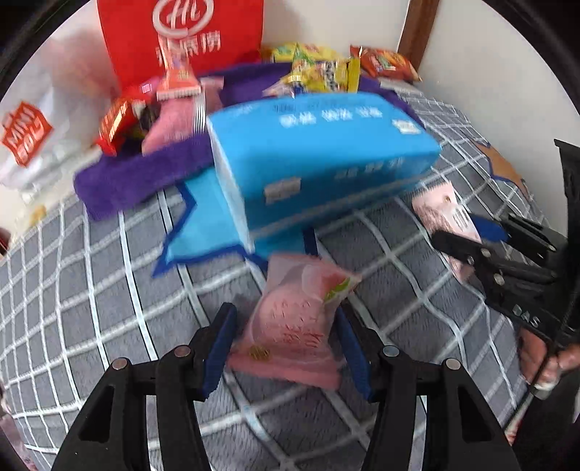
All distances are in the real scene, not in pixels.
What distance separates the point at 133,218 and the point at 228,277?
0.323 feet

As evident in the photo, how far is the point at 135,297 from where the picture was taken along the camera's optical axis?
0.398 ft

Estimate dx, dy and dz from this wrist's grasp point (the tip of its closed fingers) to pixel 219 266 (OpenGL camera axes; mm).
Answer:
(-41, 26, -4)

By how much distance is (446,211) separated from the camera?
0.14 metres

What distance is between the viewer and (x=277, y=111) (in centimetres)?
11.8

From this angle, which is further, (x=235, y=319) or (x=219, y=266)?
(x=219, y=266)

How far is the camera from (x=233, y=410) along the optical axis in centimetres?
9.2

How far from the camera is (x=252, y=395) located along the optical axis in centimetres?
9.8

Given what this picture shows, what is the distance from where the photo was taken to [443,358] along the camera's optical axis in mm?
98

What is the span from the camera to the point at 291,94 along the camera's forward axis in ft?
0.68

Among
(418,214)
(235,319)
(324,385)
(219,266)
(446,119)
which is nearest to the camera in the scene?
(324,385)

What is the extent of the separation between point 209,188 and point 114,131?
11.3 centimetres

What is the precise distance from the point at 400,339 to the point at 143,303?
6.32 inches

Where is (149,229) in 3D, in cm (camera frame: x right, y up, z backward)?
(-10.2, 1.6, -14.4)

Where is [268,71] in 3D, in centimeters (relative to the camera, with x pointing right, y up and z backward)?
(-2.7, 28.1, -26.2)

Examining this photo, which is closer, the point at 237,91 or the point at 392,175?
the point at 392,175

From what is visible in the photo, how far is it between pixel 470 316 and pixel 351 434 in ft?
0.36

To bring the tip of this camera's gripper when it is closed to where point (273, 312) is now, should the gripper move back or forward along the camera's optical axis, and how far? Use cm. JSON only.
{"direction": "back", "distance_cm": 2.7}

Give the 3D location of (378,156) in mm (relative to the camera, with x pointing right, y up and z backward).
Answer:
(52, 54, -110)

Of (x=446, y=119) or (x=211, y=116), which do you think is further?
(x=446, y=119)

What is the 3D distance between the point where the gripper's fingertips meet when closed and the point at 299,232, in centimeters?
5.1

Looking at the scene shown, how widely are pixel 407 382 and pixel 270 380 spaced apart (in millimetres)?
72

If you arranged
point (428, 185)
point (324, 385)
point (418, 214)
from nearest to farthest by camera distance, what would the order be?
point (324, 385), point (418, 214), point (428, 185)

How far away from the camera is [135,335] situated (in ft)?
0.36

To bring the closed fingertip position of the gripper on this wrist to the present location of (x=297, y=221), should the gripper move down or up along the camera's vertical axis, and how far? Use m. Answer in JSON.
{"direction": "up", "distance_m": 0.053}

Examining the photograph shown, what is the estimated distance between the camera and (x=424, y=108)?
0.27m
